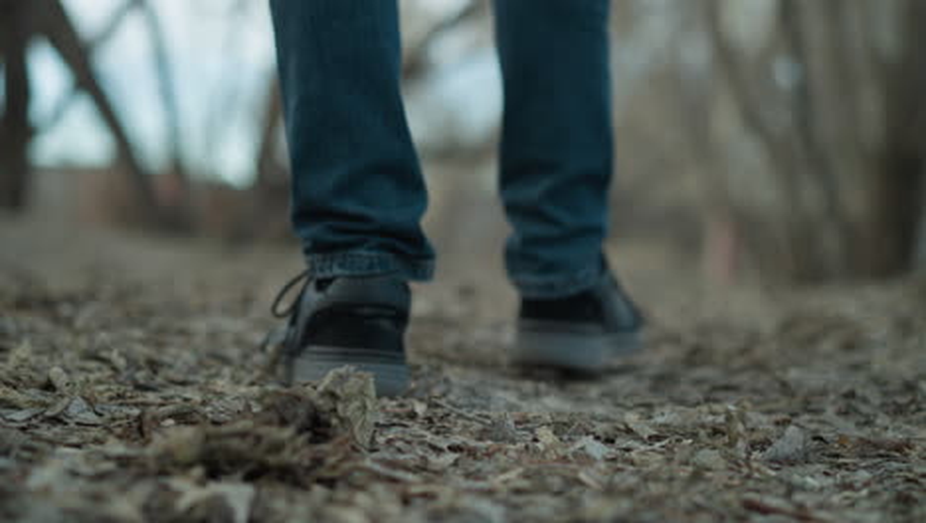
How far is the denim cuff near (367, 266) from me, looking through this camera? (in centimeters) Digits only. 128.3
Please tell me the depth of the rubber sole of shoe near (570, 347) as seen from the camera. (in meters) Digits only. 1.534
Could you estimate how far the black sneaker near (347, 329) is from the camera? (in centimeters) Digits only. 129.3
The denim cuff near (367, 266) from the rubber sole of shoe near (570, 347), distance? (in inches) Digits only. 13.5
